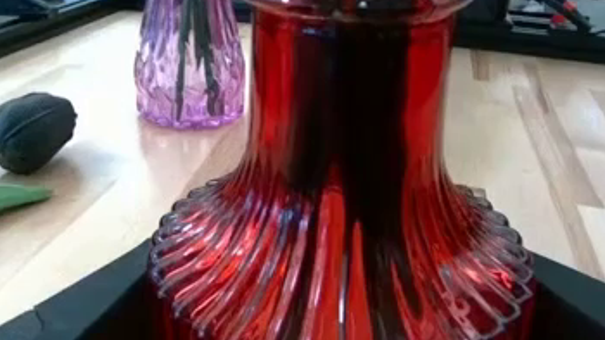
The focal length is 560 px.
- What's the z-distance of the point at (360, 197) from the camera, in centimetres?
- 7.1 cm
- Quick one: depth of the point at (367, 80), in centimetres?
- 6.6 cm
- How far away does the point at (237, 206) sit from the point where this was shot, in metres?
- 0.080 m
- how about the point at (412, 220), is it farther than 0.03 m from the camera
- yes
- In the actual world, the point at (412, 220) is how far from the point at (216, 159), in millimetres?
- 231 mm
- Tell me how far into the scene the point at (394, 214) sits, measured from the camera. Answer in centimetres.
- 7.2 cm
